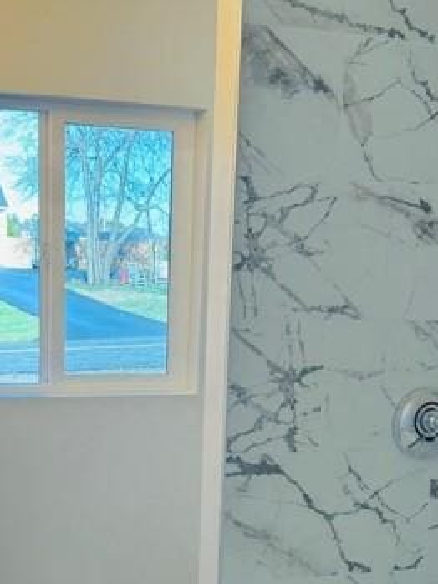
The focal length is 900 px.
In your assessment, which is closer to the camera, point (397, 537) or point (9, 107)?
point (397, 537)

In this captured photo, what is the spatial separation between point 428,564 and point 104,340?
50.1 inches

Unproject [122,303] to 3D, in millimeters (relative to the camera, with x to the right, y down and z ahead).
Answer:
(-315, 41, 2965)

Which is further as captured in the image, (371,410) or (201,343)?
(201,343)

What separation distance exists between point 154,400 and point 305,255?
1031mm

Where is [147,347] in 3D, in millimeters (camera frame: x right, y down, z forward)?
(-238, 186, 3010)

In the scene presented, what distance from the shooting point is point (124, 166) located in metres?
2.95

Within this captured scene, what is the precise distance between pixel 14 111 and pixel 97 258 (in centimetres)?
51

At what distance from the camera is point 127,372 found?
2976 millimetres

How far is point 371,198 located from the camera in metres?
2.12

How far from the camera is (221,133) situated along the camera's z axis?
206 cm

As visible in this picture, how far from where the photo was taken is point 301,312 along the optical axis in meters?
2.07

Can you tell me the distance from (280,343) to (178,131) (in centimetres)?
117

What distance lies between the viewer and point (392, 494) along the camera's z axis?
2159mm

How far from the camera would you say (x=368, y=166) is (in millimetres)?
2112

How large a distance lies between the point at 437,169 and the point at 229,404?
0.72m

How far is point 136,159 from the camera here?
296 cm

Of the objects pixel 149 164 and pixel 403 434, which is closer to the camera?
pixel 403 434

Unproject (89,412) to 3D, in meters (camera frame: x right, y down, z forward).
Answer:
(-0.41, 0.38, 2.83)

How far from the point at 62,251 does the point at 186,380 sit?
592mm

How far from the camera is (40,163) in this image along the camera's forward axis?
2844mm
